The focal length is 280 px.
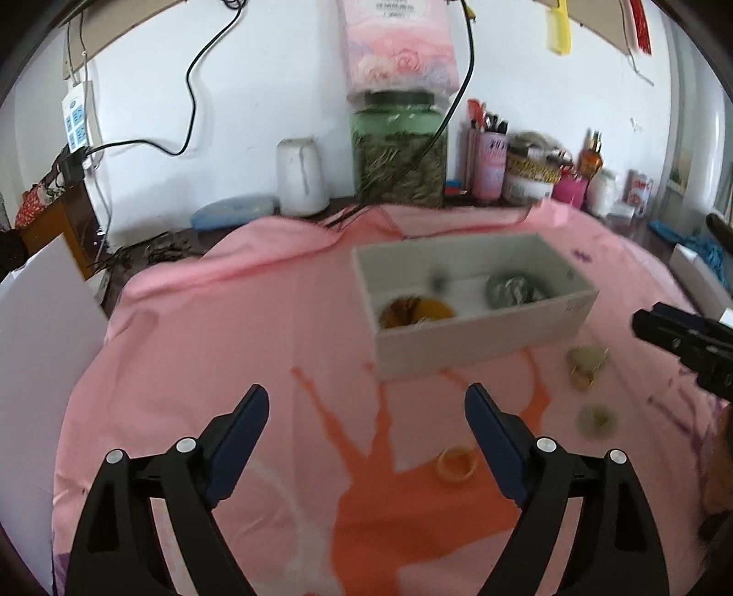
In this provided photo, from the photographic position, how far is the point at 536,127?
1.242 ft

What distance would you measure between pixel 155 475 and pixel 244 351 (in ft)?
0.51

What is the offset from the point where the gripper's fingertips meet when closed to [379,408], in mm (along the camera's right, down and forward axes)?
(8, 25, 36)

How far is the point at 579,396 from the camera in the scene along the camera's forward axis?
15.4cm

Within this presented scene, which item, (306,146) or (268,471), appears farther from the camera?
(306,146)

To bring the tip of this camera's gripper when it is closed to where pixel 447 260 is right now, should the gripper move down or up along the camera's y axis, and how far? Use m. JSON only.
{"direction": "up", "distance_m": 0.080}

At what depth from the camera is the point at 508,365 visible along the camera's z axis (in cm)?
18.3

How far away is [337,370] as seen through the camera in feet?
0.62

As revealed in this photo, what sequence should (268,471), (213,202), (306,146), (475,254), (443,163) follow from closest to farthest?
(268,471) < (475,254) < (443,163) < (306,146) < (213,202)

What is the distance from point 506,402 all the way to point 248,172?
0.47 m

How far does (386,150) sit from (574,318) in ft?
0.85

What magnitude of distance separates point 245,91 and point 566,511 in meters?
0.57

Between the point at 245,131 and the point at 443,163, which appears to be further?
the point at 245,131

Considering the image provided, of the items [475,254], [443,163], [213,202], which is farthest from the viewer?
[213,202]

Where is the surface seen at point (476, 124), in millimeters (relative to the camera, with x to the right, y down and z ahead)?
(174, -300, 352)

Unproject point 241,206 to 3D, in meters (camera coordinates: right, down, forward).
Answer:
(-0.202, -0.168, 0.396)

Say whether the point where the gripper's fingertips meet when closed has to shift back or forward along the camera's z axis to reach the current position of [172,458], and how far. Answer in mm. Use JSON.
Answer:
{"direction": "back", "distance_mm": 73}

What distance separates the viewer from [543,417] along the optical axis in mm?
148

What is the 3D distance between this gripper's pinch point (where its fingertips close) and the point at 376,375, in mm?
51

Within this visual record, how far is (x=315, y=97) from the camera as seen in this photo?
1.079 feet

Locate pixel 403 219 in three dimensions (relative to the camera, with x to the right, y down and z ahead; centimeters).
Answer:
(4.2, -10.9, 32.0)

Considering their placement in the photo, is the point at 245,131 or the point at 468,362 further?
the point at 245,131

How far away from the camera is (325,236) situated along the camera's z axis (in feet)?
0.93

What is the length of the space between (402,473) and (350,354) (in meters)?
0.09

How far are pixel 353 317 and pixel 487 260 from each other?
136 millimetres

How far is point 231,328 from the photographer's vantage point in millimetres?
223

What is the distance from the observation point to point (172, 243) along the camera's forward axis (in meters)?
0.37
